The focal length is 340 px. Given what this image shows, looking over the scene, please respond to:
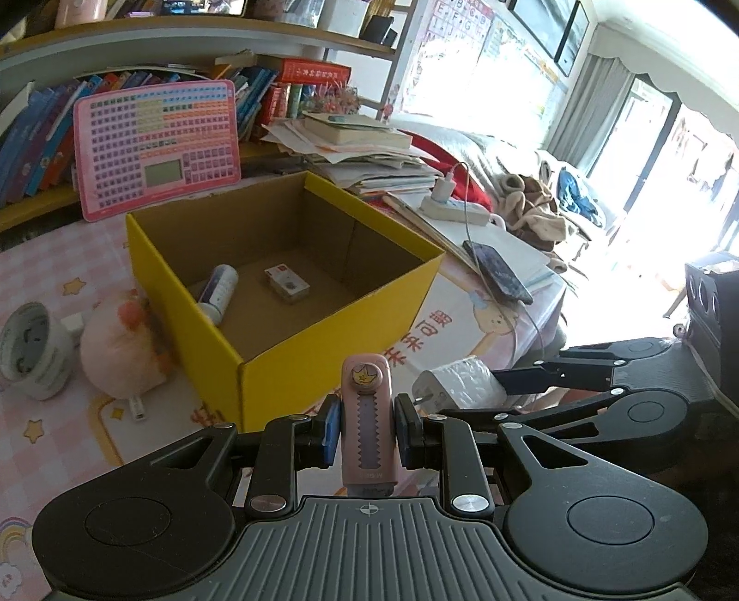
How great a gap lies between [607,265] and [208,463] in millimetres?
2952

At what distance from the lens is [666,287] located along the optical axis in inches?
105.43

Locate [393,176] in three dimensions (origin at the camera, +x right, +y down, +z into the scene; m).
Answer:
(0.047, -0.302, 0.686)

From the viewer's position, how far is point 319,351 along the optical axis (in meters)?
0.251

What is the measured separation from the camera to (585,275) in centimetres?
180.5

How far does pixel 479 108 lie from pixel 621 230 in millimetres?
2415

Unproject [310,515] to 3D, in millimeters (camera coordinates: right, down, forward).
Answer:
(-11, 37, 57)

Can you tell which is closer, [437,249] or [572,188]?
[437,249]

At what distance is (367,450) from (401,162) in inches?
26.48

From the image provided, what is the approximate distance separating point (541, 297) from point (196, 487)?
0.644 metres

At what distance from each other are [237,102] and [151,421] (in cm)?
65.3

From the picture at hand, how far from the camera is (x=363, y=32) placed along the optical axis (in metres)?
0.609

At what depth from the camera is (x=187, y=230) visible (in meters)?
0.324

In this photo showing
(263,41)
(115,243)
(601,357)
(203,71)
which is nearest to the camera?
(601,357)

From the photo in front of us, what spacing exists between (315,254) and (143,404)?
0.294 metres

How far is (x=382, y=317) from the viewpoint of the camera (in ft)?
1.033

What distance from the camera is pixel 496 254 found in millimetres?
623

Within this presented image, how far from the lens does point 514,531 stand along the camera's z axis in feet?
0.163

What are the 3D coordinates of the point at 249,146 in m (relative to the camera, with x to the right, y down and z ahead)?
(-0.272, -0.386, 0.669)

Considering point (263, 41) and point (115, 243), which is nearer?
point (115, 243)

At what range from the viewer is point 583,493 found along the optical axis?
0.182 feet

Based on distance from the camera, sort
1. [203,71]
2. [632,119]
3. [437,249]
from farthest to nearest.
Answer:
[632,119] → [203,71] → [437,249]

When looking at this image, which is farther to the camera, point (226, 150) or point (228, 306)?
point (226, 150)
